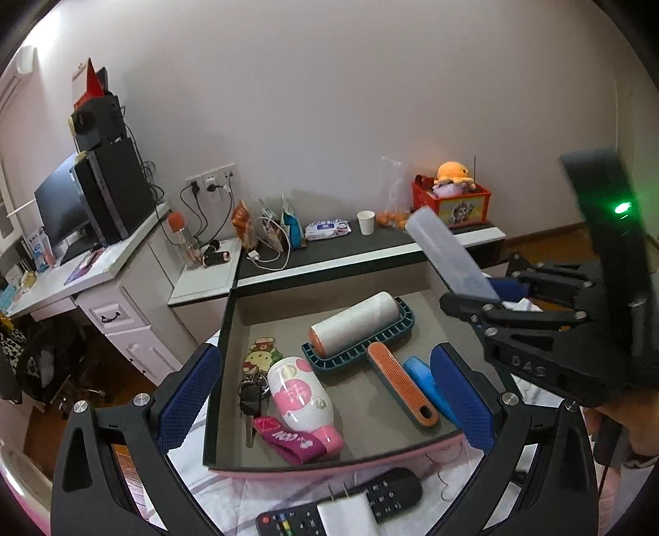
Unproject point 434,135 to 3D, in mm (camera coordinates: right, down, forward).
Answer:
(495, -604, 934)

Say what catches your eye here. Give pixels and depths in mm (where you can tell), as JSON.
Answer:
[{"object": "computer", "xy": [111, 194], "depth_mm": 628}, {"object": "black remote", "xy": [398, 488]}, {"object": "blue clip", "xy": [428, 388], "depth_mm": 212}, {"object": "grey storage box", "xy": [231, 371], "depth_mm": 255}, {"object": "paper cup", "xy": [365, 223], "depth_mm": 1024}, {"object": "lint roller", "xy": [358, 326], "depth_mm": 267}]

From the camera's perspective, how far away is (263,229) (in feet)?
3.478

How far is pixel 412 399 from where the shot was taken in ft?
0.673

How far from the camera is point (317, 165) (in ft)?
3.269

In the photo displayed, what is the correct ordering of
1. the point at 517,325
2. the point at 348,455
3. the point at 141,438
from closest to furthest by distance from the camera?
the point at 141,438
the point at 517,325
the point at 348,455

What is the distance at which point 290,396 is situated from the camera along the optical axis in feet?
0.686

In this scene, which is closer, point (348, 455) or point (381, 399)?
point (348, 455)

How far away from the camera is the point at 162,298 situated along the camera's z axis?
0.840 m

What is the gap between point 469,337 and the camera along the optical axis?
233mm

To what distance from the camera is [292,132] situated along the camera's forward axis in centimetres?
90.1

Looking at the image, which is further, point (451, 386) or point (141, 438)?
point (451, 386)

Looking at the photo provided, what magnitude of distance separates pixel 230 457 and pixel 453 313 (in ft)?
0.769

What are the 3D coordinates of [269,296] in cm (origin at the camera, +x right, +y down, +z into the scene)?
(-7.2, 3.3, 33.1)

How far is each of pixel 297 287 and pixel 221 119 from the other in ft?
2.898

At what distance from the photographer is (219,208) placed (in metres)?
1.043

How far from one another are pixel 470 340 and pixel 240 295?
28.8cm

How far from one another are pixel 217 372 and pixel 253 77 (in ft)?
3.414
